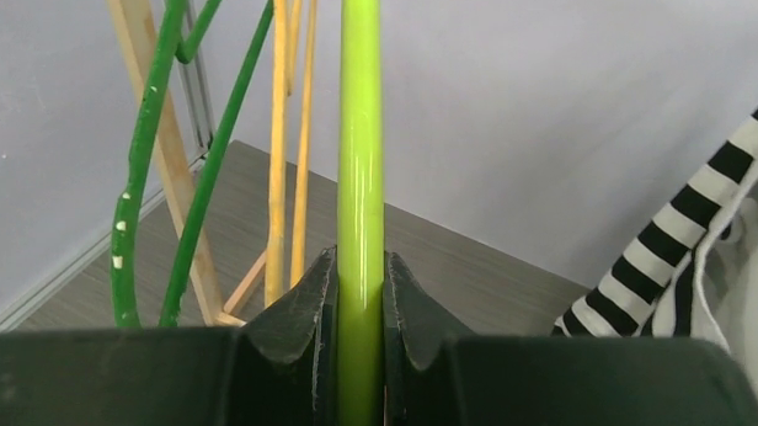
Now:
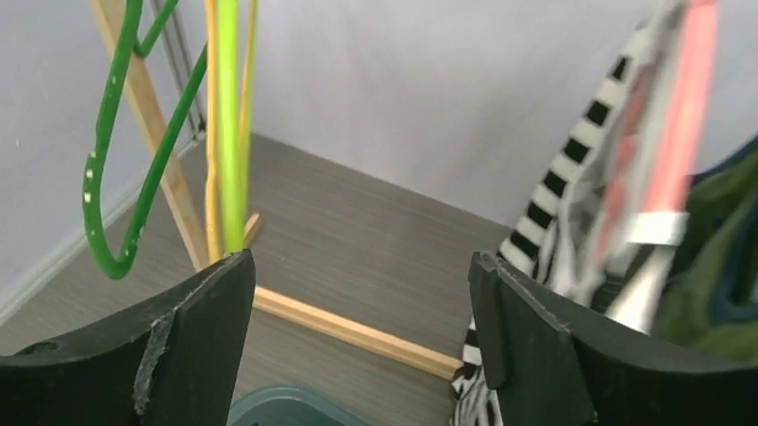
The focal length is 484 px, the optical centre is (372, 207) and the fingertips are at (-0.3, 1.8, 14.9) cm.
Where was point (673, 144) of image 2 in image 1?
out of view
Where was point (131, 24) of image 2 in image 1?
[173, 19]
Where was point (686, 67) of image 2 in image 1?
out of view
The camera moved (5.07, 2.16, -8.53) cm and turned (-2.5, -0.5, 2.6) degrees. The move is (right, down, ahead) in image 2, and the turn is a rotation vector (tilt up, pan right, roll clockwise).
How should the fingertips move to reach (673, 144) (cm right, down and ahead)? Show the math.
Match in image 1: out of view, so can't triangulate
Depth by eye ≈ 19.1 cm
Right of the camera ≈ 12.1 cm
Down from the camera ≈ -2.5 cm
From the fingertips = (right, down, depth) − fingertips = (12.1, -2.5, 19.1) − (-0.3, 1.8, 14.9) = (12.4, -4.3, 4.2) cm
Between the fingers? no
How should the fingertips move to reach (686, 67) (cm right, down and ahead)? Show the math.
Match in image 1: out of view, so can't triangulate
Depth by eye ≈ 20.9 cm
Right of the camera ≈ 13.8 cm
Down from the camera ≈ -6.2 cm
From the fingertips = (right, down, depth) − fingertips = (13.8, -6.2, 20.9) − (-0.3, 1.8, 14.9) = (14.1, -8.0, 6.0) cm
Between the fingers? no
